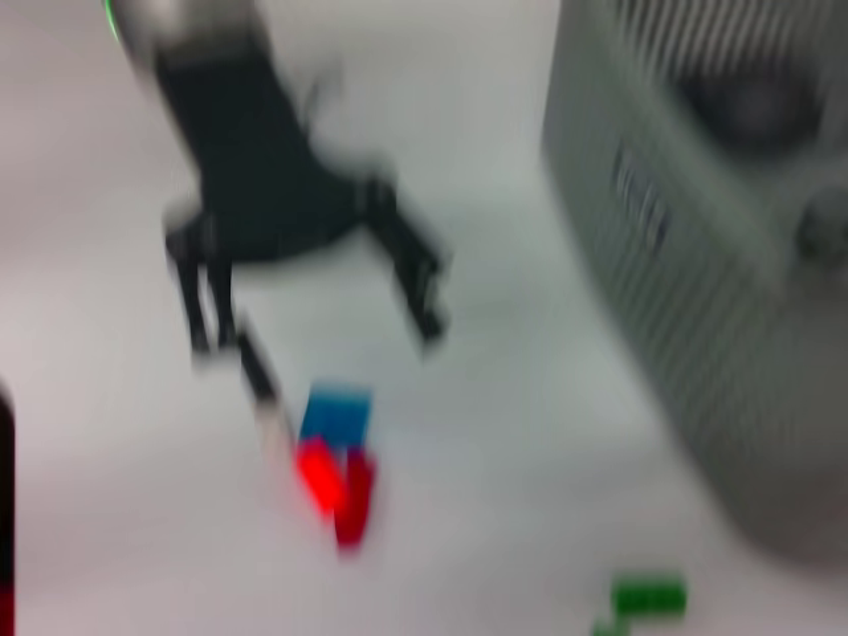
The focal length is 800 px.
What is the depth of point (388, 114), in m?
0.59
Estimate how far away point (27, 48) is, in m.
0.64
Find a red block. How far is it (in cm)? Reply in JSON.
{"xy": [351, 520], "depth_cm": 40.1}
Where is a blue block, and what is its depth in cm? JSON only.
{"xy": [337, 416], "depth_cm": 43.9}
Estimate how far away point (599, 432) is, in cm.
43.4
